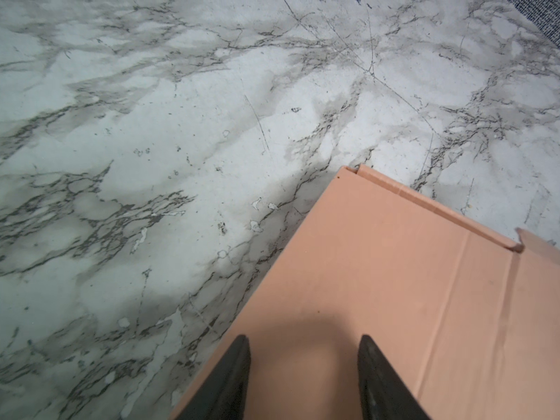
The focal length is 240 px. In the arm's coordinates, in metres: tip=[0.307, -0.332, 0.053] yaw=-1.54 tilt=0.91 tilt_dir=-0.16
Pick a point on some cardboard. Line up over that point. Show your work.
Cardboard: pixel (484, 315)
Spot straight below the gripper: (297, 345)
Offset right in the image ≈ 0.092 m
Offset up in the image ≈ 0.011 m
Image right, in the arm's axes = (cos(yaw), sin(yaw)) = (cos(-1.54), sin(-1.54)) = (0.031, -1.000)
Image up, in the arm's axes = (-sin(yaw), cos(yaw)) = (1.000, 0.031)
Move = offset right × image right + offset up × image up = 0.092 × (0.031, -1.000) + 0.011 × (1.000, 0.031) = (0.014, -0.092) m
Target = tip + move = (0.307, -0.332) + (0.014, -0.092) = (0.321, -0.424) m
Distance to move = √(0.014² + (-0.092)²) = 0.093 m
Lined up to begin with (within 0.02 m)? 0.093 ≥ 0.02, so no
